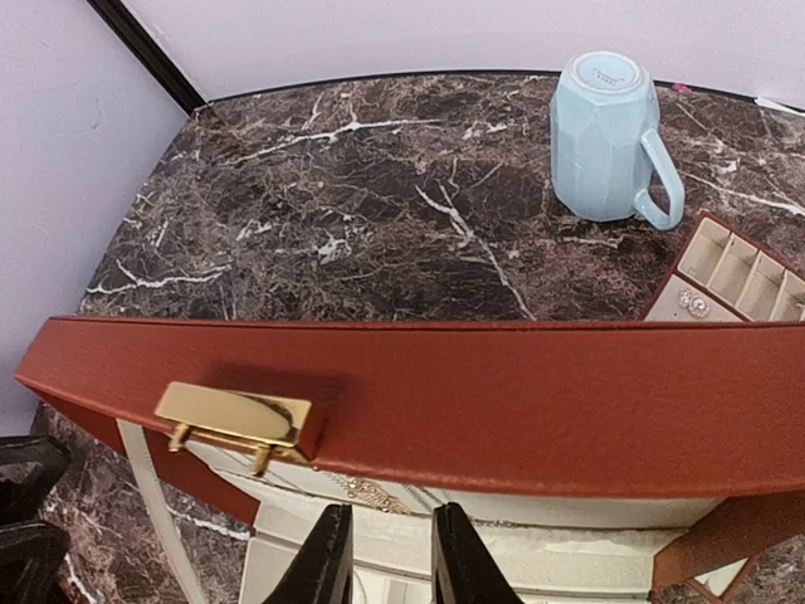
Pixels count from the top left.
- If something is placed just right of the light-blue mug in the picture, is it on the side of the light-blue mug that faces the gold clasp?
- no
- Moving at the same steady speed straight from the camera, which could the gripper reach last, the light-blue mug or the gold clasp?
- the light-blue mug
- If this scene were split into depth-ordered layers for compositing, would the layer for the light-blue mug sit below the layer for the gold clasp?
- yes
- Would a leftward swipe starting at the light-blue mug, as seen by the camera, head toward the gold clasp?
- yes
